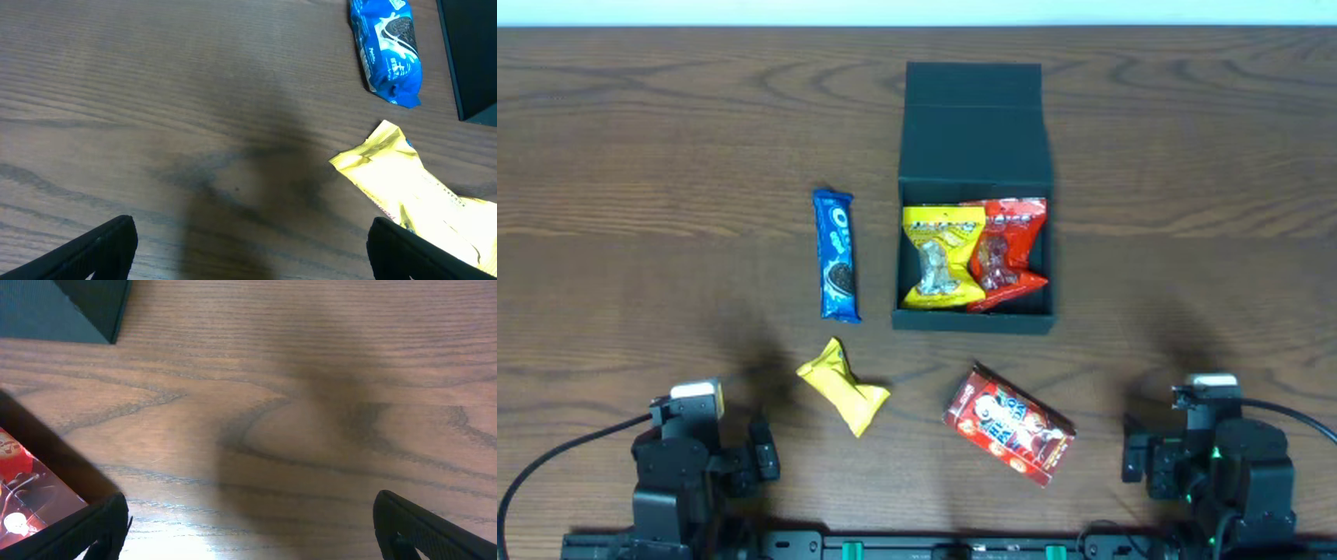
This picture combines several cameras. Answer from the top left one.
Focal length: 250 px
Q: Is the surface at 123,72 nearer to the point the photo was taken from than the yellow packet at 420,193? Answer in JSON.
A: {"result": false}
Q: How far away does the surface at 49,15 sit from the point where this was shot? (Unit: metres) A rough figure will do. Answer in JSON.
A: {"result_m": 0.27}
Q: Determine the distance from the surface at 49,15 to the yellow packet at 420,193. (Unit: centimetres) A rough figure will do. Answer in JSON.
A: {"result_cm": 38}
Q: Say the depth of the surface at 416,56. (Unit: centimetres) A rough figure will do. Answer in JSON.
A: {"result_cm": 21}
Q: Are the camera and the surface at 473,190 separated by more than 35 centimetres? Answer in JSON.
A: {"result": false}
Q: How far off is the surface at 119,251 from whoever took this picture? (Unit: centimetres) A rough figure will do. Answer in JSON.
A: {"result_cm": 9}
